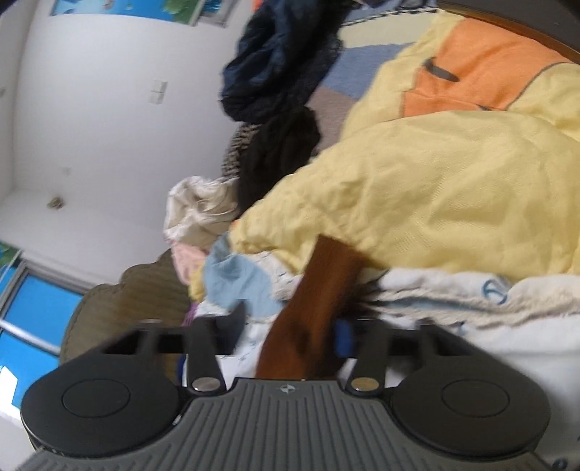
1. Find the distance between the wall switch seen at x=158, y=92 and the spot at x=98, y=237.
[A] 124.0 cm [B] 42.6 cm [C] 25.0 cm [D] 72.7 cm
A
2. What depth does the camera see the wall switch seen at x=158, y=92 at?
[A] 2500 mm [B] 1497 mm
B
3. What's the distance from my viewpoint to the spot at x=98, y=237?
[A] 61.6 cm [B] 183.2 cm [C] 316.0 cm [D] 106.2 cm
B
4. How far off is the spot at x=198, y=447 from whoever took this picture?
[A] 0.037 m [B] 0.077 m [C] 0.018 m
A
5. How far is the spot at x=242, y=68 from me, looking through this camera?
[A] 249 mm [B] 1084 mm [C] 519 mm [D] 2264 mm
C
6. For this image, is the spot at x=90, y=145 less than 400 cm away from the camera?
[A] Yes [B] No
A
